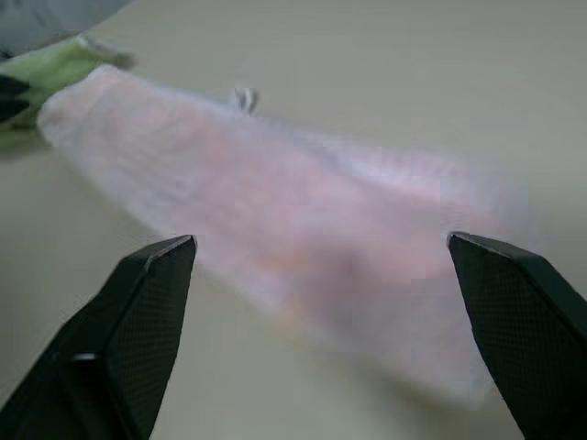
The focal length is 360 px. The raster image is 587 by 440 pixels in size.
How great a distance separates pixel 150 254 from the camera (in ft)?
0.25

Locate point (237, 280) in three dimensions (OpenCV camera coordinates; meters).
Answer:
(-0.028, 0.033, 0.196)

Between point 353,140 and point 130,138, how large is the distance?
223mm

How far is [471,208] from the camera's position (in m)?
0.17

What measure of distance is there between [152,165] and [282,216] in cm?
14.8

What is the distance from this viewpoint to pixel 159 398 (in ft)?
0.23

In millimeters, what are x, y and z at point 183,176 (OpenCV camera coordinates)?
(-80, -33, 275)

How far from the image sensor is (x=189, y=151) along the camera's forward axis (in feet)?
0.96

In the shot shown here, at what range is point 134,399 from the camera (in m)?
0.06

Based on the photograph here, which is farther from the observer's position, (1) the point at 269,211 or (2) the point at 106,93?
(2) the point at 106,93

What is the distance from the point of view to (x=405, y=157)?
20.3 centimetres

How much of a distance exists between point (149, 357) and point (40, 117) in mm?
460

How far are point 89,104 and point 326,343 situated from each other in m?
0.41

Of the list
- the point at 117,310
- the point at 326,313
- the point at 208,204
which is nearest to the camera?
the point at 117,310

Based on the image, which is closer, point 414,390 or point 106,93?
point 414,390

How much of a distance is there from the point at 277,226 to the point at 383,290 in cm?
7.2

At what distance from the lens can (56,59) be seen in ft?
1.38

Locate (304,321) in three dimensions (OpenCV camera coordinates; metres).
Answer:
(0.007, 0.047, 0.168)

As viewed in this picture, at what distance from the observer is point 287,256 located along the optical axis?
0.19 meters

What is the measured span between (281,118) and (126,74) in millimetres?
274

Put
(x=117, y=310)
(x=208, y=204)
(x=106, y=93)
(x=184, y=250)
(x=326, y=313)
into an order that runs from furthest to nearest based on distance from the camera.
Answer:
(x=106, y=93)
(x=208, y=204)
(x=326, y=313)
(x=184, y=250)
(x=117, y=310)

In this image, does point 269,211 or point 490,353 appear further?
point 269,211

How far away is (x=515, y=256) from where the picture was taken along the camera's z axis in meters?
0.07
